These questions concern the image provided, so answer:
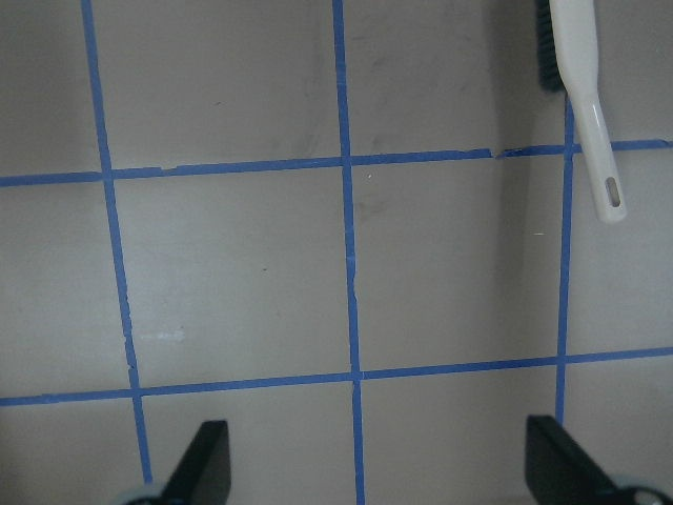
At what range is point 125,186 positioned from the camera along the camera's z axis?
49.9 cm

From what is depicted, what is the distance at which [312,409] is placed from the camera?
55.6 centimetres

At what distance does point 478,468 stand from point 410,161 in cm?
37.4

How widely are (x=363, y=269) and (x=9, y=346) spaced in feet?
1.281

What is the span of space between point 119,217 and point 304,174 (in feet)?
0.647

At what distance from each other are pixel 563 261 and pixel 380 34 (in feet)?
1.030

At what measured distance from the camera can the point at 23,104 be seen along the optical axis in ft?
1.571

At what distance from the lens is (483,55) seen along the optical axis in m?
0.496

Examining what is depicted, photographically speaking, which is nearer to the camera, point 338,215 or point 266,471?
point 338,215

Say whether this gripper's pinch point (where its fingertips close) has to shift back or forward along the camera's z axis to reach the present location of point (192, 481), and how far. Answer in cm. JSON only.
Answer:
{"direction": "back", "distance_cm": 4.9}

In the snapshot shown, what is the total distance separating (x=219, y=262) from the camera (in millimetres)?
519

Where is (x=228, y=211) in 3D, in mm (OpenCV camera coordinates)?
(-120, -39, 510)

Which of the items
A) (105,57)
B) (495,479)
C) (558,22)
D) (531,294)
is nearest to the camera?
(558,22)

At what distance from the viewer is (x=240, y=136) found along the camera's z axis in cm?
49.7

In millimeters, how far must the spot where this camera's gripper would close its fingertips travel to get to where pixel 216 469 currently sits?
54

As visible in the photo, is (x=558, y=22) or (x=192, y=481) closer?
(x=192, y=481)

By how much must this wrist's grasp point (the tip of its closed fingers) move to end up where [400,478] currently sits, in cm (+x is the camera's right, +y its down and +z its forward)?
(5.7, 21.3, 41.8)

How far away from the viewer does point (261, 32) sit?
48.0 centimetres

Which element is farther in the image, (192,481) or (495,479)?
(495,479)

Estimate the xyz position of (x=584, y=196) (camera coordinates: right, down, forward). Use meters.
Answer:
(0.263, -0.058, 0.529)

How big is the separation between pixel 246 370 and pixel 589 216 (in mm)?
416

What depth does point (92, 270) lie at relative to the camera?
51.3 centimetres

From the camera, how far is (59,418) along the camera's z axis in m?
0.540

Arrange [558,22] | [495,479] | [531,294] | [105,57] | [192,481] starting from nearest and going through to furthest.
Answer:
1. [192,481]
2. [558,22]
3. [105,57]
4. [531,294]
5. [495,479]

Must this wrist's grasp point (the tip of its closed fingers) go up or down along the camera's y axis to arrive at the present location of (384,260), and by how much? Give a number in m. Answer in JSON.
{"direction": "up", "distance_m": 0.048}

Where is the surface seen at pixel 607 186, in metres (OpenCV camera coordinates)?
(0.240, -0.057, 0.441)

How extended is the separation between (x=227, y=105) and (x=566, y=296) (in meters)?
0.422
